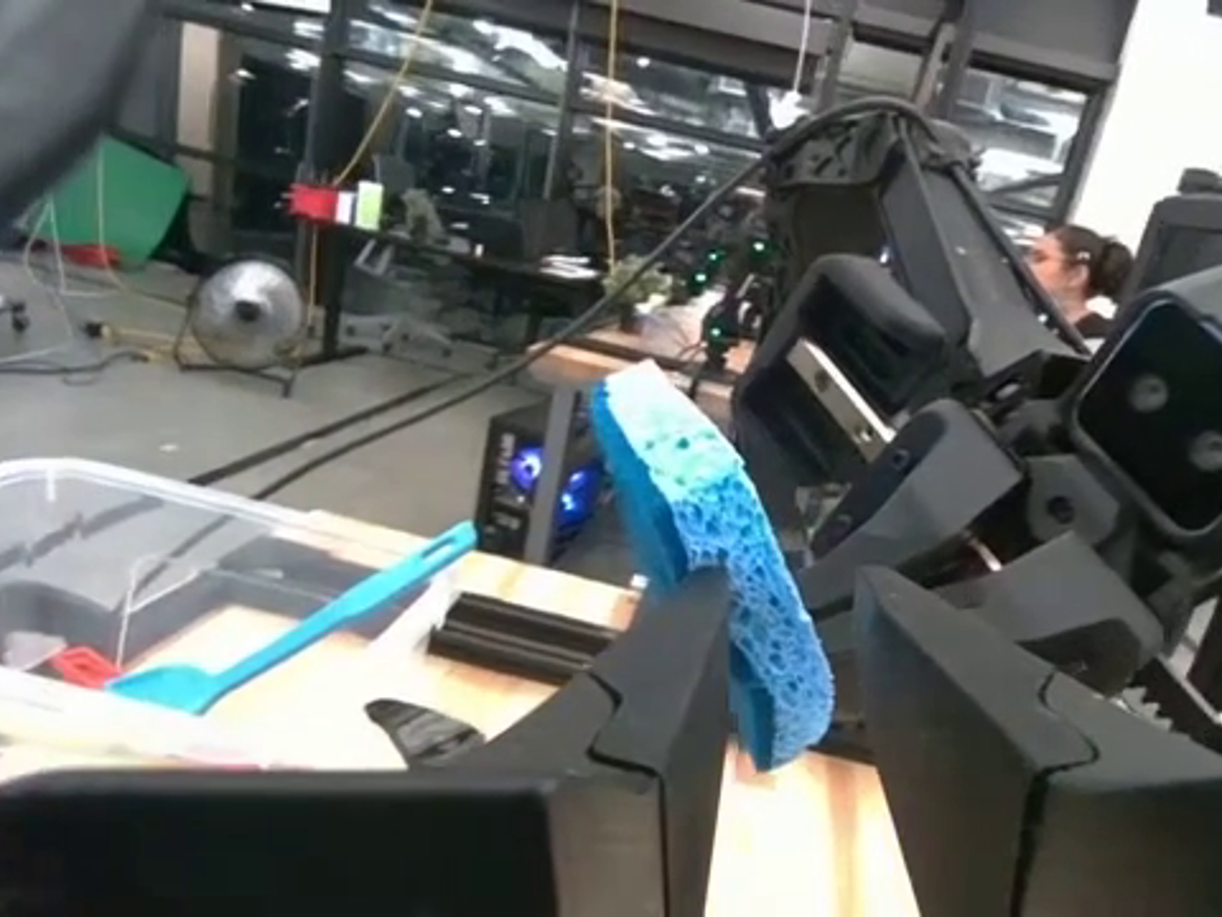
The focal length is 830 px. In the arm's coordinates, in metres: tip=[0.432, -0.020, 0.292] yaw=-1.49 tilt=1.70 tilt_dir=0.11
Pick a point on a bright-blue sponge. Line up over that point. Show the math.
Bright-blue sponge: at (696, 518)
Where the gripper would land: (788, 648)
Error right in the picture ≈ -0.015 m
Error up in the picture ≈ -0.003 m
Picture right, in the arm's axes = (cos(yaw), sin(yaw)) = (cos(-1.49), sin(-1.49)) = (0.081, -0.997)
Picture up, in the arm's axes = (-sin(yaw), cos(yaw)) = (0.997, 0.081)
Move = error right × picture right + error up × picture up = -0.015 × (0.081, -0.997) + (-0.003) × (0.997, 0.081) = (-0.004, 0.015) m
Target = tip + move = (0.432, -0.020) + (-0.004, 0.015) = (0.428, -0.005) m
Distance to move = √((-0.004)² + 0.015²) = 0.016 m
Already lined up (within 0.02 m)? 0.016 < 0.02, so yes
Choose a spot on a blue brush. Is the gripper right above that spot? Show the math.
Blue brush: at (187, 689)
Where the gripper would land: (788, 648)
Error right in the picture ≈ -0.247 m
Error up in the picture ≈ 0.272 m, after correcting for the viewing angle (in raw pixels, the point is below the landing spot)
Picture right, in the arm's axes = (cos(yaw), sin(yaw)) = (cos(-1.49), sin(-1.49)) = (0.081, -0.997)
Picture up, in the arm's axes = (-sin(yaw), cos(yaw)) = (0.997, 0.081)
Move = error right × picture right + error up × picture up = -0.247 × (0.081, -0.997) + 0.272 × (0.997, 0.081) = (0.251, 0.268) m
Target = tip + move = (0.432, -0.020) + (0.251, 0.268) = (0.683, 0.248) m
Distance to move = √(0.251² + 0.268²) = 0.367 m
Lined up (within 0.02 m)? 0.367 ≥ 0.02, so no
